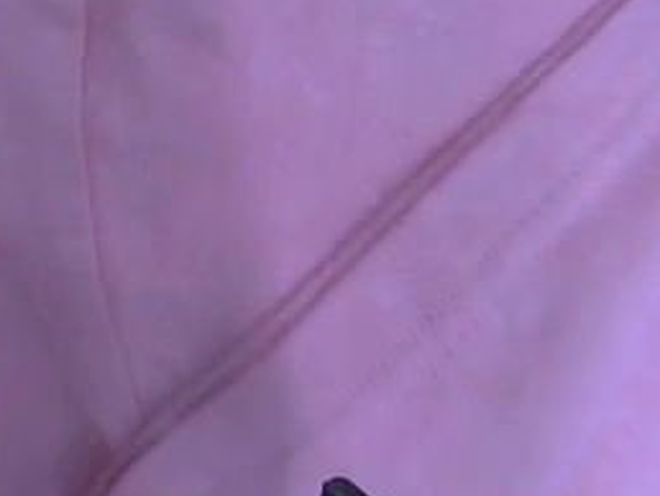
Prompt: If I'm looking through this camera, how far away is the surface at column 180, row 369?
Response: 187 millimeters

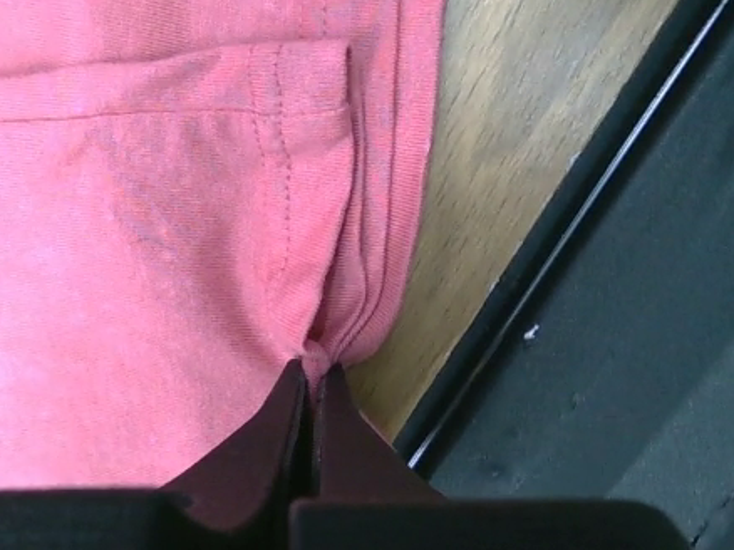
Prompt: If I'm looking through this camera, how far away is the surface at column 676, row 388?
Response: 148 millimeters

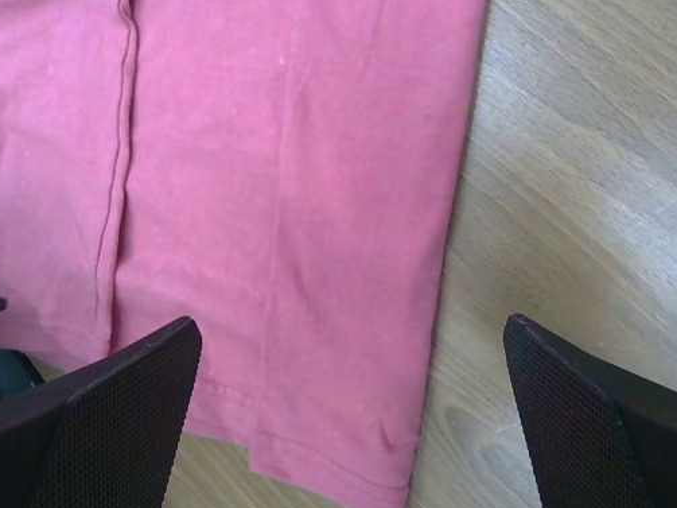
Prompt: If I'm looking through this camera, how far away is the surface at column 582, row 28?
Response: 204 millimeters

